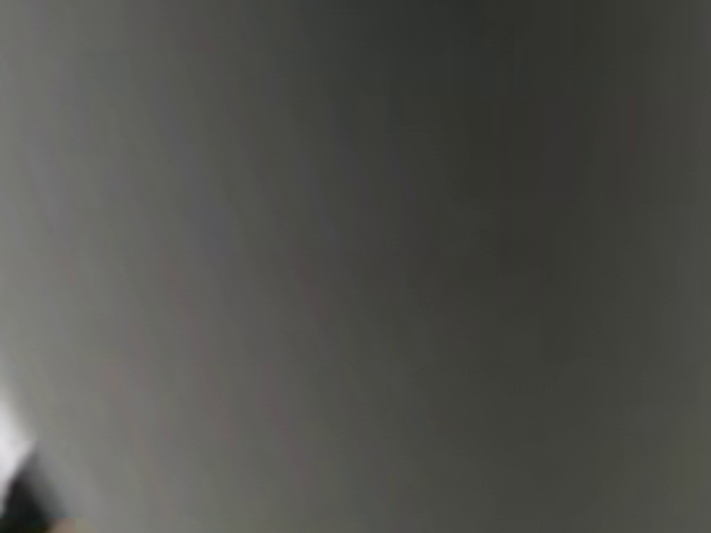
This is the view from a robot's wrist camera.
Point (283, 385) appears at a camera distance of 56 millimeters.
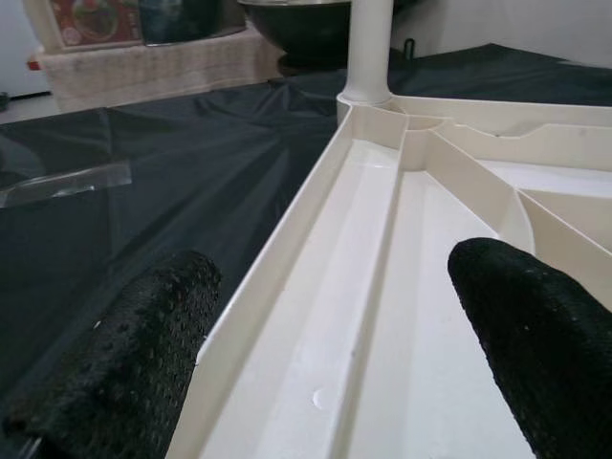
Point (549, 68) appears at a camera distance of 552 millimeters.
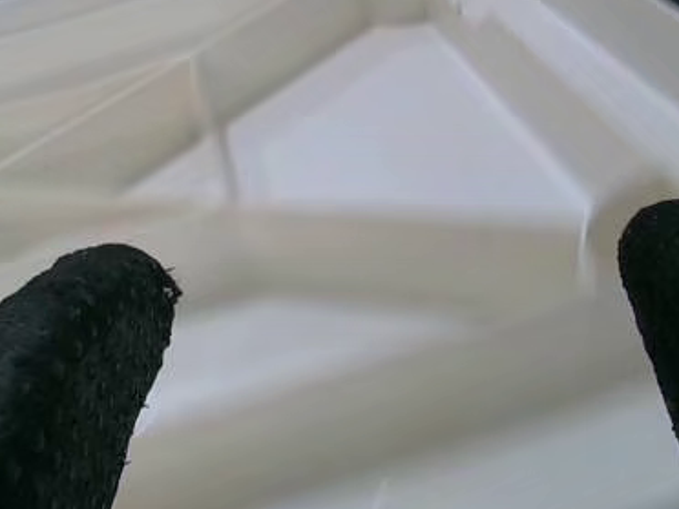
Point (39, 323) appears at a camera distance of 74 millimeters.
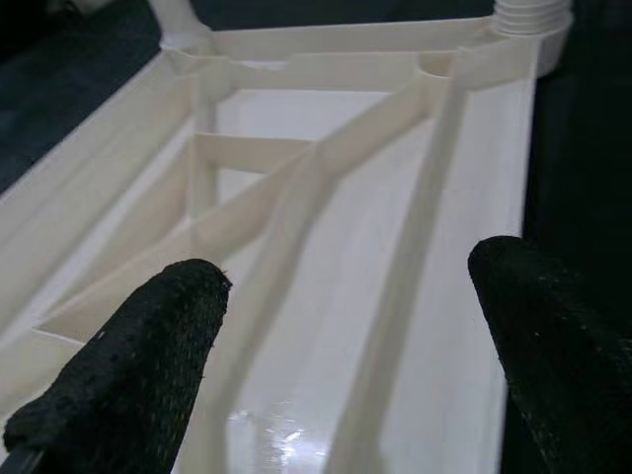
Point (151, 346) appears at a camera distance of 65 millimeters.
